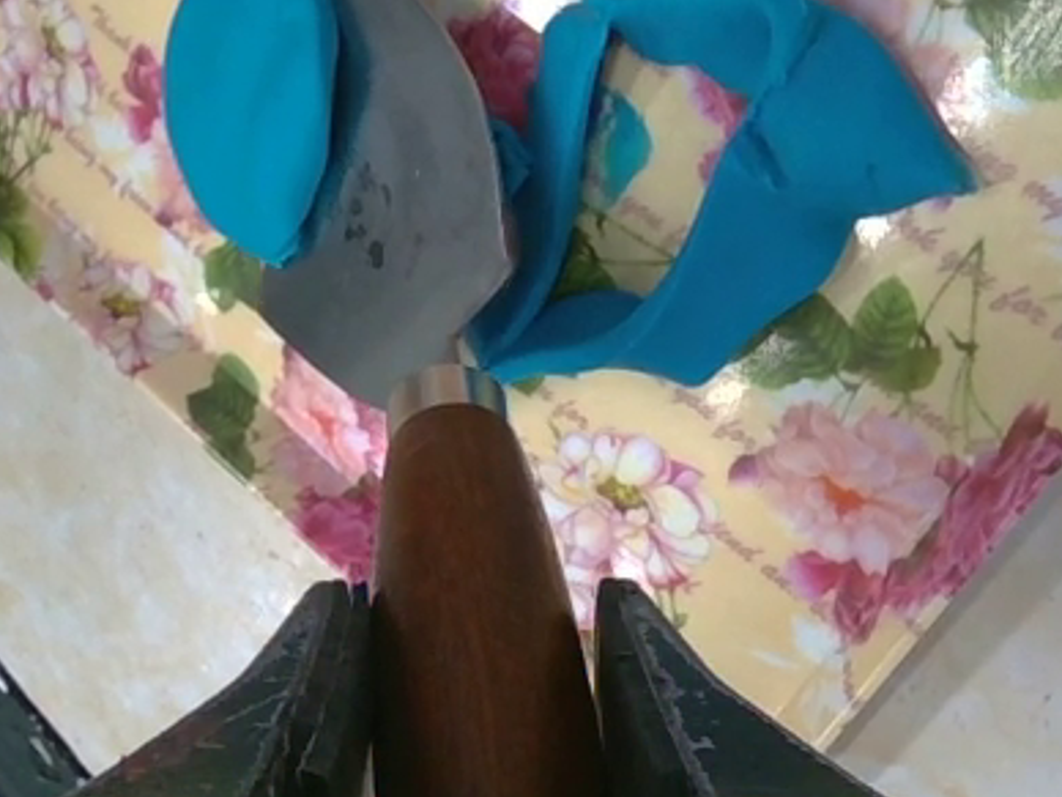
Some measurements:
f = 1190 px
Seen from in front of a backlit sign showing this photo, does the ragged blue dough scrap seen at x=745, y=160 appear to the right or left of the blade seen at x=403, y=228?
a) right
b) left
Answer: a)
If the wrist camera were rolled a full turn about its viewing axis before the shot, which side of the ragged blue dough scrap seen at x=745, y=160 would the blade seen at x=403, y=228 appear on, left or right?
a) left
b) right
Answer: a)
